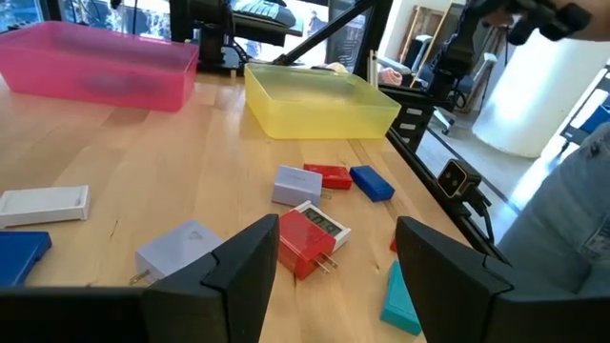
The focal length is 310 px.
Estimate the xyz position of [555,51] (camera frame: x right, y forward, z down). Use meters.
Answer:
(2.171, 2.679, -1.077)

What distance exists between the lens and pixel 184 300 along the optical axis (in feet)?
0.145

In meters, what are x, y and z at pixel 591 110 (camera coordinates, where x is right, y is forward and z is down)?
(2.692, 2.900, -0.604)

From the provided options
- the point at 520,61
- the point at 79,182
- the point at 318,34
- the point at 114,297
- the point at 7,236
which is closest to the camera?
the point at 114,297

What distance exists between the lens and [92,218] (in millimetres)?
289

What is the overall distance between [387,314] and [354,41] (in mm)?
780

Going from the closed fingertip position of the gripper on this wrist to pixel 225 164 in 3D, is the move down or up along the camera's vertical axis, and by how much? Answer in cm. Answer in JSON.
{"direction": "up", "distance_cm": 3.3}

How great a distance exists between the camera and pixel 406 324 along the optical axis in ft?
0.846

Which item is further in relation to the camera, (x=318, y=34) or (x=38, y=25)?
(x=318, y=34)

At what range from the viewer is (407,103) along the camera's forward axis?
0.840m

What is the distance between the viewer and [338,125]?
1.736 feet

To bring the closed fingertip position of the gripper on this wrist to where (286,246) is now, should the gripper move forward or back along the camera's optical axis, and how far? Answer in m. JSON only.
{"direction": "forward", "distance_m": 0.171}

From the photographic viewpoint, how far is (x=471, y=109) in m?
3.574

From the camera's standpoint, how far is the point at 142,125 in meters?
0.448

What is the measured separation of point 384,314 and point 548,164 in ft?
12.669

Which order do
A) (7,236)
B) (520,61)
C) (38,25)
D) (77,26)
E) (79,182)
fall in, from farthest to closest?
(520,61), (77,26), (38,25), (79,182), (7,236)

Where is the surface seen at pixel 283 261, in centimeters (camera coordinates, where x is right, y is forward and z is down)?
(-2.3, 28.9, 8.2)

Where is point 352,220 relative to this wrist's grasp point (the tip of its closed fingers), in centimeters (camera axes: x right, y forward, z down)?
(4.3, 26.1, 3.6)

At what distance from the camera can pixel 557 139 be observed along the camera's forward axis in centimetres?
337.4

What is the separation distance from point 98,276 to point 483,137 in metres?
3.742

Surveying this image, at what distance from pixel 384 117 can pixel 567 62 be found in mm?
3046

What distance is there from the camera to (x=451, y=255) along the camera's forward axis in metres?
0.074

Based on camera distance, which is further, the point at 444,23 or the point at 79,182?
the point at 444,23

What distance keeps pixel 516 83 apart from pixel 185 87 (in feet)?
11.309

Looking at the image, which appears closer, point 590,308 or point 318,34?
point 590,308

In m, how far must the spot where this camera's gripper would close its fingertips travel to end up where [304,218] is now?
0.206

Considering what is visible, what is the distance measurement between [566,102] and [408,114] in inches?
109.70
